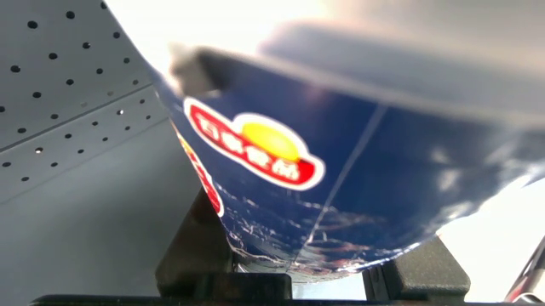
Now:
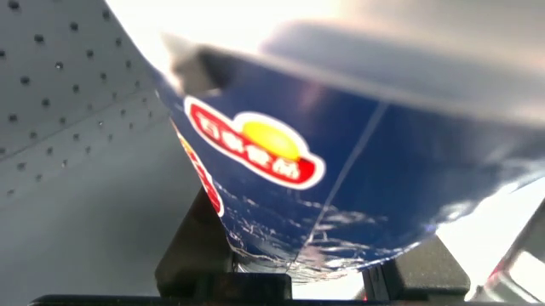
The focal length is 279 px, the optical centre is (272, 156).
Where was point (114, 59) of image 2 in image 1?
[111, 55]
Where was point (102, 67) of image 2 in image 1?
[99, 62]
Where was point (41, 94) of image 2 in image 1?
[31, 87]
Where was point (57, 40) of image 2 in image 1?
[51, 28]
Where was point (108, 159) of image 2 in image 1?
[102, 162]
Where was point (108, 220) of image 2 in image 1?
[97, 226]
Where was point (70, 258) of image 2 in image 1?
[52, 267]
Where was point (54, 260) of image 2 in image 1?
[34, 269]
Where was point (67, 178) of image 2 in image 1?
[57, 181]
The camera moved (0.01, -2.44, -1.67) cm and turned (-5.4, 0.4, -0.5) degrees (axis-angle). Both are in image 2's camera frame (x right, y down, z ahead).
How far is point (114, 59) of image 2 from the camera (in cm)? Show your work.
Match in image 1: (111, 55)
Lens distortion: small
Without the rotation = (111, 55) rotated by (5.4, -0.4, 0.5) degrees = (103, 22)
Disparity in y = 22 - 59 = -37 px
Pixels from centre = 22 - 156 = -134 px
Depth = (focal length * move down - pixels from centre * move ahead) / disparity = (279 * (-2.44) - (-134) * (-1.67)) / (-37) = (-680.76 - 223.78) / (-37) = -904.54 / (-37) = 24.4 cm
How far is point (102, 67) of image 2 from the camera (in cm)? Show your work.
Match in image 1: (99, 62)
Lens distortion: small
Without the rotation = (99, 62) rotated by (5.4, -0.4, 0.5) degrees = (91, 30)
Disparity in y = 30 - 67 = -37 px
Pixels from centre = 30 - 156 = -126 px
Depth = (focal length * move down - pixels from centre * move ahead) / disparity = (279 * (-2.44) - (-126) * (-1.67)) / (-37) = (-680.76 - 210.42) / (-37) = -891.18 / (-37) = 24.1 cm
